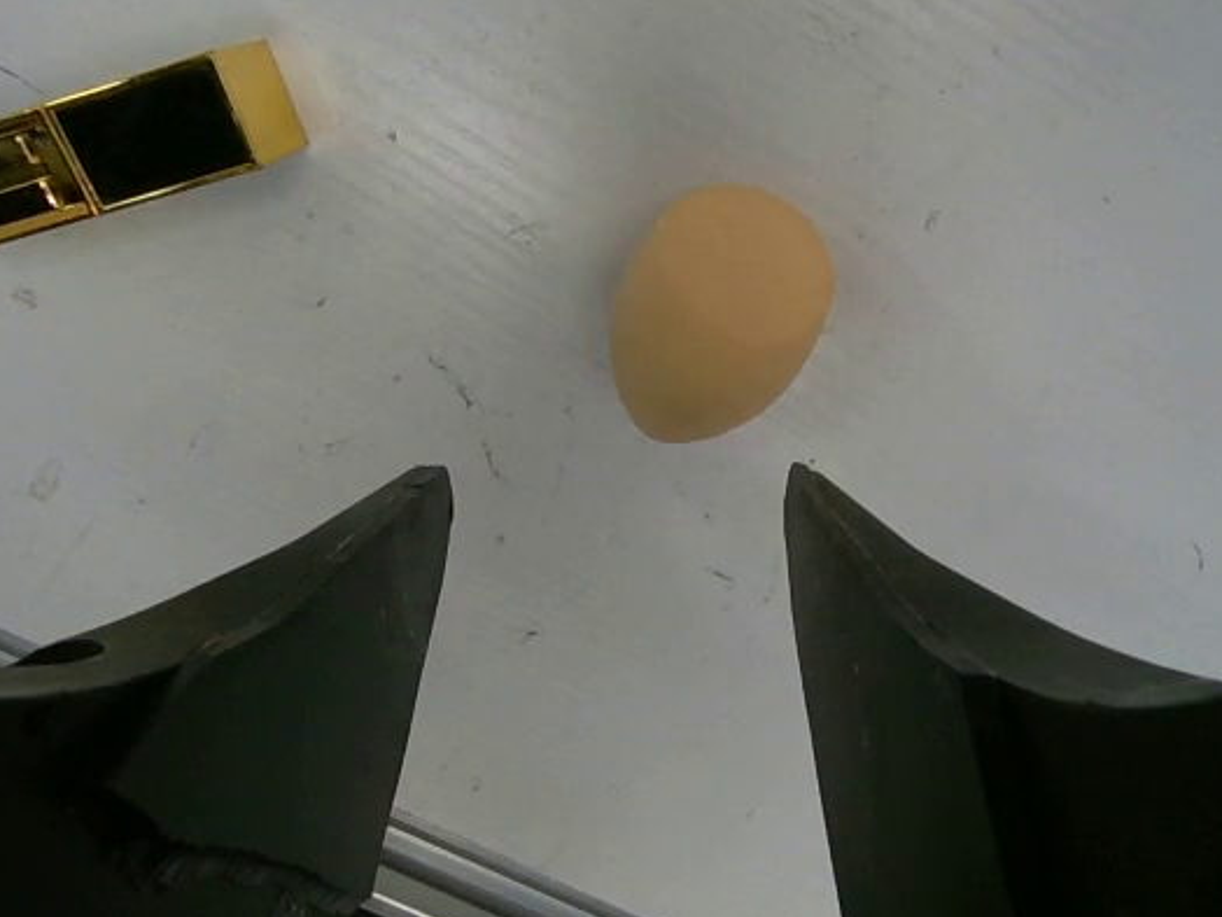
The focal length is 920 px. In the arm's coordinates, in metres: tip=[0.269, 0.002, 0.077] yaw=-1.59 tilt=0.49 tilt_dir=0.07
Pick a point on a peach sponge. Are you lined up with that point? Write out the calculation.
Peach sponge: at (719, 309)
Going straight down, the gripper lands at: (631, 390)
Gap right in the image: about 0.018 m
Gap up in the image: about 0.020 m
Image right, in the arm's axes = (cos(yaw), sin(yaw)) = (cos(-1.59), sin(-1.59)) = (-0.019, -1.000)
Image up, in the arm's axes = (-sin(yaw), cos(yaw)) = (1.000, -0.019)
Move = gap right * image right + gap up * image up = 0.018 * (-0.019, -1.000) + 0.020 * (1.000, -0.019) = (0.020, -0.018) m
New position = tip + move = (0.269, 0.002) + (0.020, -0.018) = (0.289, -0.016) m
Length of the move = sqrt(0.020^2 + (-0.018)^2) = 0.027 m
Lined up (within 0.02 m)? 0.027 >= 0.02, so no
